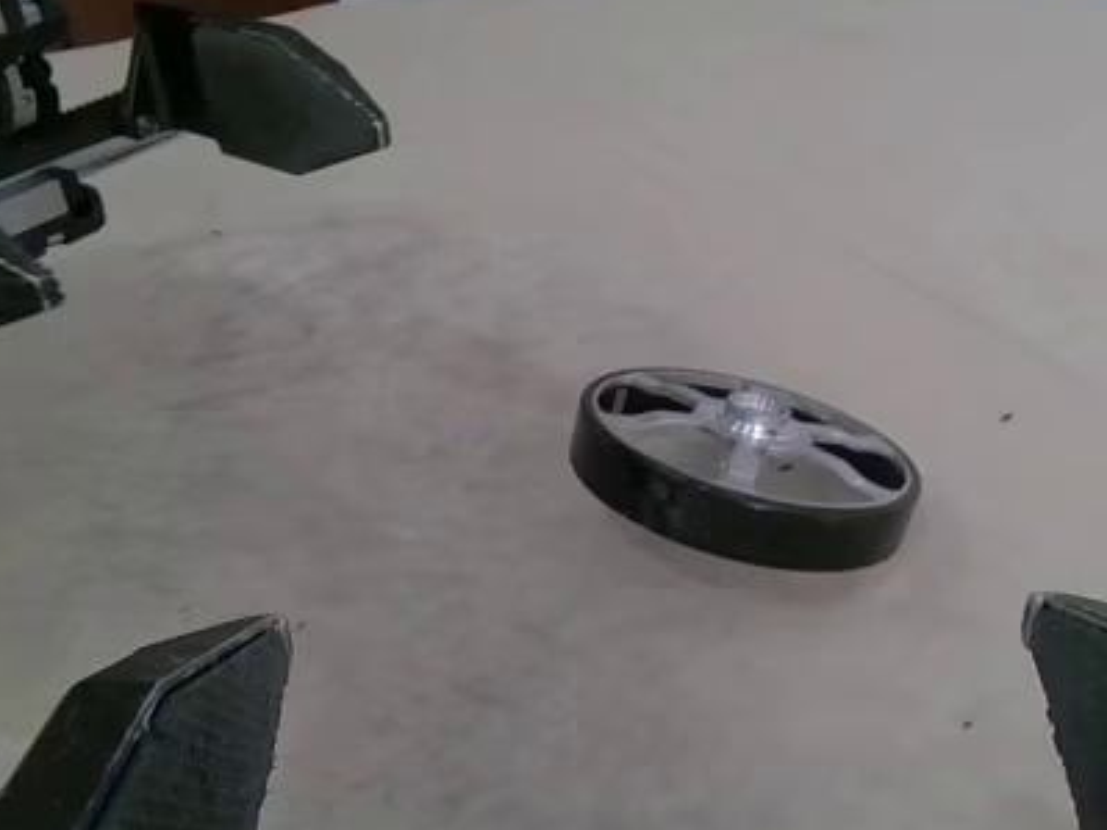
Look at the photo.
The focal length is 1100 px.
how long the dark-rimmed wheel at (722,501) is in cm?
7.8
